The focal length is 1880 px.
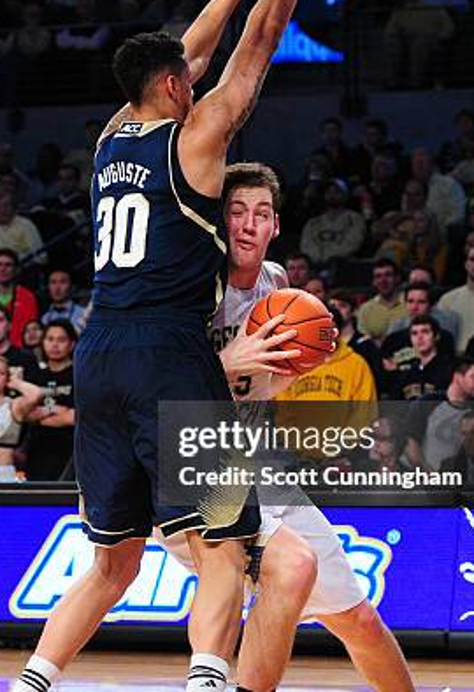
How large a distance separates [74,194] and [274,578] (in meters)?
11.6

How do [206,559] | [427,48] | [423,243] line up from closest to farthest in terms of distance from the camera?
[206,559]
[423,243]
[427,48]

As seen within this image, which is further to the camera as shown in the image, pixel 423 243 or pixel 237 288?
pixel 423 243

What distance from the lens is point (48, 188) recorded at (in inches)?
726

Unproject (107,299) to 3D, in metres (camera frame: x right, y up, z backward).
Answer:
(-0.41, 0.15, -5.98)

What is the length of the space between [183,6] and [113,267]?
13.8 m

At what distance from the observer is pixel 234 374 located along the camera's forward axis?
6157 mm

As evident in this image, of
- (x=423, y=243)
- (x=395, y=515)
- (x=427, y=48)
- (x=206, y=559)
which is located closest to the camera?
(x=206, y=559)

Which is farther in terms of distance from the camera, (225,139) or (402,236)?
(402,236)

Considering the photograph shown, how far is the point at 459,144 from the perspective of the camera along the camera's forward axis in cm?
1645

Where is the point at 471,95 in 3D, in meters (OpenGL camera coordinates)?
(2.26, 2.41, -18.12)

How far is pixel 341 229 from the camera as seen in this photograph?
15650 millimetres

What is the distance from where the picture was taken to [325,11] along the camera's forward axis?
61.7ft

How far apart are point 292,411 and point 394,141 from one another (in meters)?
6.08

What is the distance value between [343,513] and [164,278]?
5.10 meters

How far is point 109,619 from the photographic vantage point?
10.9 meters

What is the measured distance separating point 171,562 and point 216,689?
527 cm

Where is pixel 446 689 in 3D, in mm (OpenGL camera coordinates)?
(979, -1600, -8860)

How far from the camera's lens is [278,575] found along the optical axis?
6.07m

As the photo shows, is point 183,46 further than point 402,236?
No

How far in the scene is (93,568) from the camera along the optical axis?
603 centimetres

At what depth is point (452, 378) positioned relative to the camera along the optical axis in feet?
39.4

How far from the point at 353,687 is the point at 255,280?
10.9 feet
